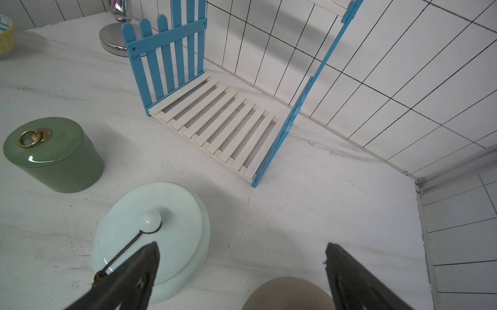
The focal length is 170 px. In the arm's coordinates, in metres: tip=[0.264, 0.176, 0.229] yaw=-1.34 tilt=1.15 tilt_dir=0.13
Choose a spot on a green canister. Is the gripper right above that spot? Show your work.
Green canister: at (49, 146)
Going straight down, the gripper lands at: (209, 284)
Offset right in the picture ≈ -0.234 m
Offset up in the picture ≈ 0.127 m
Picture right, in the arm's axes = (cos(yaw), sin(yaw)) = (cos(-1.34), sin(-1.34)) = (0.229, -0.973)
Picture up, in the arm's axes = (-sin(yaw), cos(yaw)) = (0.973, 0.229)
Move = offset right × picture right + offset up × picture up = -0.234 × (0.229, -0.973) + 0.127 × (0.973, 0.229) = (0.070, 0.257) m
Goal = tip + move = (0.264, 0.176) + (0.070, 0.257) = (0.334, 0.433) m
Distance to move = √(0.070² + 0.257²) = 0.266 m
Lined up (within 0.02 m)? 0.266 ≥ 0.02, so no
